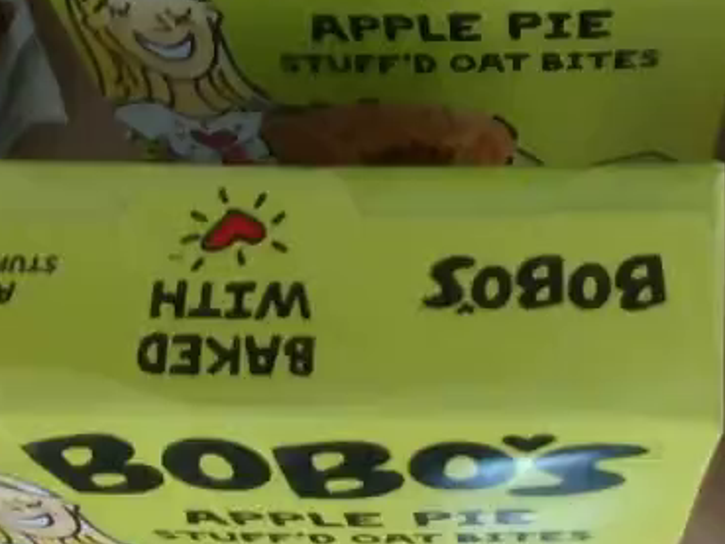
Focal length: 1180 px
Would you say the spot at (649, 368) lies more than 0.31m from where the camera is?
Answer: No
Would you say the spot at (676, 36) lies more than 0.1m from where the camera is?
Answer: Yes
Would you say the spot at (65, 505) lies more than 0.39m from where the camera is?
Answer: No
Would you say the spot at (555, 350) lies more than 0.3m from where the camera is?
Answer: No
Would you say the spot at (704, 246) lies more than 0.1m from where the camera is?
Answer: Yes
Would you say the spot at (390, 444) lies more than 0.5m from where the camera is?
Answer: No
